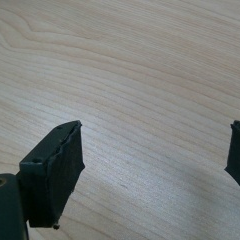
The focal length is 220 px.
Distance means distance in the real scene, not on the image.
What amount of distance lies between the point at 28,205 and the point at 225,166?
111 millimetres

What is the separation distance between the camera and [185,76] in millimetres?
166

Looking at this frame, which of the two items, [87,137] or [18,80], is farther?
[18,80]

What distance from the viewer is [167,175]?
13.0 cm

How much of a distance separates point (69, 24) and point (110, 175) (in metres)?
0.152

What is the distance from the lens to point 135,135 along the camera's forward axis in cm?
14.6

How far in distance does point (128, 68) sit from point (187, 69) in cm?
4.7

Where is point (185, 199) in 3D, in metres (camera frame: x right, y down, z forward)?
(0.038, 0.046, 0.122)

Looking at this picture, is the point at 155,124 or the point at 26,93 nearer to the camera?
the point at 155,124

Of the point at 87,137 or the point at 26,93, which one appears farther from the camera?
the point at 26,93

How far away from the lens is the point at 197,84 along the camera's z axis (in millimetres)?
161

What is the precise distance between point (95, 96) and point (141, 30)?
0.264 ft

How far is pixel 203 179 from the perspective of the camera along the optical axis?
127 mm

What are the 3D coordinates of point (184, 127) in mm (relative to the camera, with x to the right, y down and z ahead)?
(44, 5, 145)

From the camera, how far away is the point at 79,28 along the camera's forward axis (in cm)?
20.6

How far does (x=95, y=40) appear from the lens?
19.6cm

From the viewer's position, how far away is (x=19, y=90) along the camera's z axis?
0.176 meters
